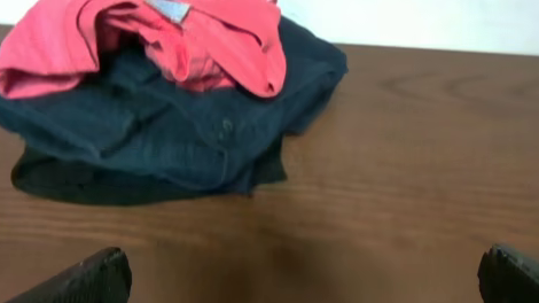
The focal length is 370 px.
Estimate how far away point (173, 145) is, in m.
0.31
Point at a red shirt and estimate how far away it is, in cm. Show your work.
Pixel: (213, 51)
Edges: (15, 25), (276, 24)
Span in pixels = sqrt((276 - 15)**2 + (25 - 24)**2) = 261 px
True span ~ 20.3 cm
Depth = focal length * true span / span in pixels = 370 * 20.3 / 261 = 28.8 cm
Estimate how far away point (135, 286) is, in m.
0.31
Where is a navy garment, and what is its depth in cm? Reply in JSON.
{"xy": [137, 126], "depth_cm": 30.2}
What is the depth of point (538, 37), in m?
0.60
